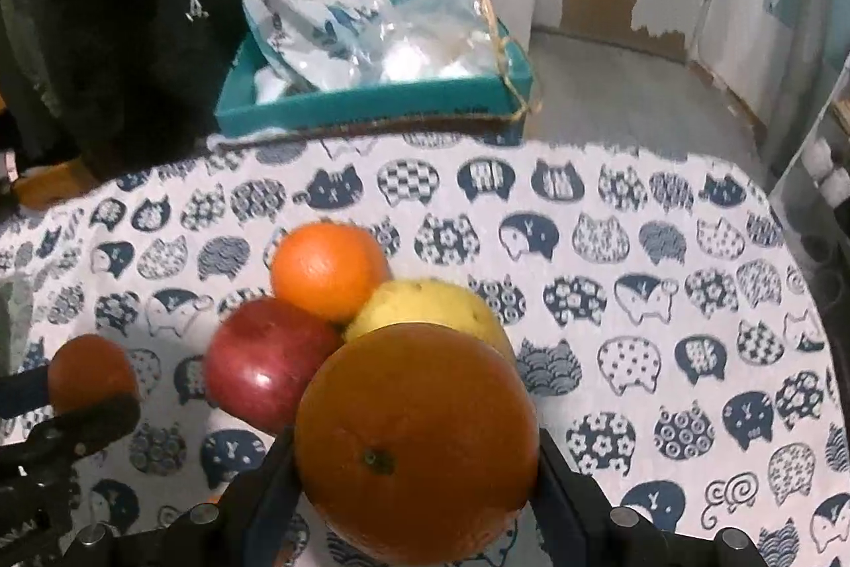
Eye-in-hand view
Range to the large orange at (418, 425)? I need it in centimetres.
Its depth is about 8.5 centimetres.

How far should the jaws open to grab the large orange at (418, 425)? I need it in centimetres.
The large orange at (418, 425): about 5.9 centimetres.

